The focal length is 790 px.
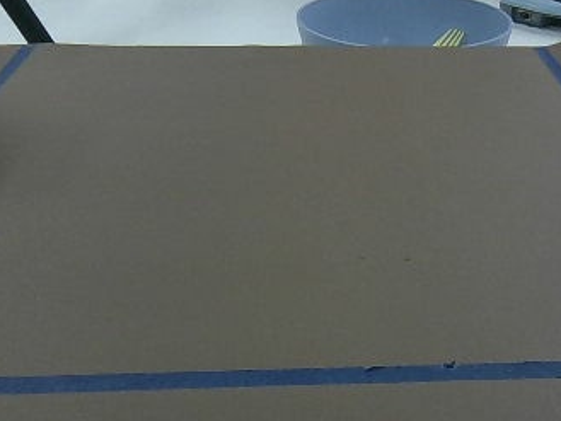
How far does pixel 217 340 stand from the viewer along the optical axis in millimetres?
322

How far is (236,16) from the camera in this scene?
109.3cm

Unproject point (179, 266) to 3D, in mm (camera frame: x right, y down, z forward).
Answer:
(-46, 26, 372)

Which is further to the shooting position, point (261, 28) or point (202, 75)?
point (261, 28)

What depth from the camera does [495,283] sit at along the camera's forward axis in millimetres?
349

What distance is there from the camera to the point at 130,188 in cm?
44.1

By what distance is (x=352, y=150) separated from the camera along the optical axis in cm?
47.5

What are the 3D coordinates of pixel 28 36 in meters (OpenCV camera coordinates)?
(-0.260, -0.179, 0.887)

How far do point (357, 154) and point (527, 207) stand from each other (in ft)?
0.36

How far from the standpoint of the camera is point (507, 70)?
0.59m

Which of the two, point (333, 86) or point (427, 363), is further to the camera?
point (333, 86)

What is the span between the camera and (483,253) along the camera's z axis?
1.220ft

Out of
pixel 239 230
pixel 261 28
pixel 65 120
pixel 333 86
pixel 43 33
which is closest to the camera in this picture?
pixel 239 230

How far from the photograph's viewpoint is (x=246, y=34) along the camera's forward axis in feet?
3.34

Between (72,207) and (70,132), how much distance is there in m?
0.10

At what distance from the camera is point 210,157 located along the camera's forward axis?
47.3 cm

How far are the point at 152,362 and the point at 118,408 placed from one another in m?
0.03

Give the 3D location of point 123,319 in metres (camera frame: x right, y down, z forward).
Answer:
(-0.065, 0.046, 0.337)

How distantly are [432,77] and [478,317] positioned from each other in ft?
0.96

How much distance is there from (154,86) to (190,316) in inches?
10.77

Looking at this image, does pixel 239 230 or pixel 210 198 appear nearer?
pixel 239 230

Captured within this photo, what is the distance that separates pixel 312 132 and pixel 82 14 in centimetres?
69.3

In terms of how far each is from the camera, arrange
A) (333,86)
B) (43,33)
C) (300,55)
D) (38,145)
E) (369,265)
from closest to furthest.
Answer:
(369,265)
(38,145)
(333,86)
(300,55)
(43,33)
